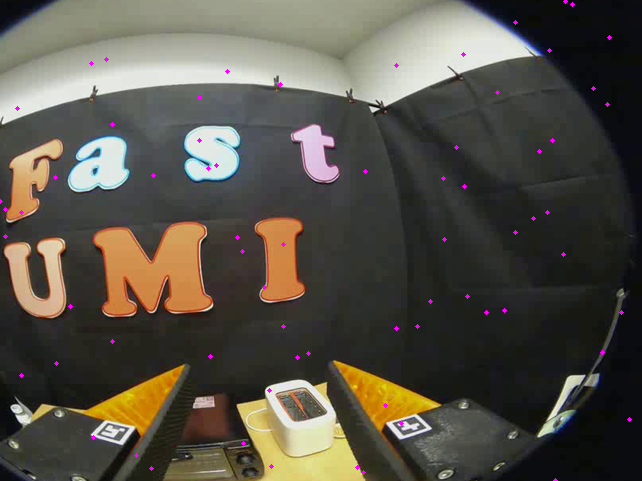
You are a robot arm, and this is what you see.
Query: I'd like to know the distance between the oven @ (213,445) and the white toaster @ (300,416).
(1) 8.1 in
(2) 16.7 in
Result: 1
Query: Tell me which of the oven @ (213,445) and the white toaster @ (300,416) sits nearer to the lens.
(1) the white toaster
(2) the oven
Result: 2
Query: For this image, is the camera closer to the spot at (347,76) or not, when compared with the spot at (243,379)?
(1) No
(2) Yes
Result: 1
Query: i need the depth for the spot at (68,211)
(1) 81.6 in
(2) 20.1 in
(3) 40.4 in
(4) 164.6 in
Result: 2
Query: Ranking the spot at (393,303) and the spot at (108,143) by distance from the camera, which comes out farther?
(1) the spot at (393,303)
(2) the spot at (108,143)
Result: 1
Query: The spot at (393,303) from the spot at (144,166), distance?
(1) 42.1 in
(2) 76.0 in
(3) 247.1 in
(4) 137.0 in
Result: 1
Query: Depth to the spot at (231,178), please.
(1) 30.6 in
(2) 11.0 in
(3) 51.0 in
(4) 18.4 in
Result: 1
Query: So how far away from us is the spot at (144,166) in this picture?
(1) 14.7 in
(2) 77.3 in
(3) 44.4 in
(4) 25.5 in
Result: 4
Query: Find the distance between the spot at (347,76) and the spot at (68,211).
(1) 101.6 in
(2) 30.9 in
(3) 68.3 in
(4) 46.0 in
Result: 3
